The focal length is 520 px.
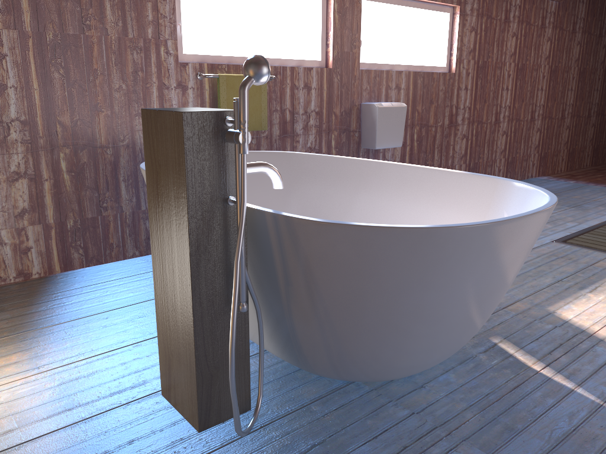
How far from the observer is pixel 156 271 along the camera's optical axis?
1.65 metres

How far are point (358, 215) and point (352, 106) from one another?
1639mm

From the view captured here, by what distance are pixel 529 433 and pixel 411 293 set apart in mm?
578

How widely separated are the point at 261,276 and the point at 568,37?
5.94 metres

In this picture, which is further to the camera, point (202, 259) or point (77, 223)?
point (77, 223)

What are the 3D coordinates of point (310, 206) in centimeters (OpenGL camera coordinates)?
(4, 12, -299)

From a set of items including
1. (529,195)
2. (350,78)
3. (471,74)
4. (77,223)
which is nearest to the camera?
(529,195)

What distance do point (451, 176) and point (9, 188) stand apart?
2229 mm

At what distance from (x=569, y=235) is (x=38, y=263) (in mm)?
3507

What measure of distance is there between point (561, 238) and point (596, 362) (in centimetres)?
185

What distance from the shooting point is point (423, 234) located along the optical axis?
4.65ft

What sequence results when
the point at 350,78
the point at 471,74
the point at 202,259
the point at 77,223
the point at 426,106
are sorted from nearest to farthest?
the point at 202,259 → the point at 77,223 → the point at 350,78 → the point at 426,106 → the point at 471,74

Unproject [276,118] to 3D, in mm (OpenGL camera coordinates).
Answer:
(-190, 768, -3710)

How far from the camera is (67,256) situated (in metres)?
2.99

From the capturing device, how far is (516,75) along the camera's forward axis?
5.57 metres

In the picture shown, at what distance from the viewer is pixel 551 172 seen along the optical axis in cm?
652

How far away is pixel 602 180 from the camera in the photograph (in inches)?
240

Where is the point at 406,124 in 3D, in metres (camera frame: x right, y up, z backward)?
(0.91, 0.90, -4.60)

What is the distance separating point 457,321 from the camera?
1.69 meters

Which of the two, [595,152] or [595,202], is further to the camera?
[595,152]

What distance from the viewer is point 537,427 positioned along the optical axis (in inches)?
63.9

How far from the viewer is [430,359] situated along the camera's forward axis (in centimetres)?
179
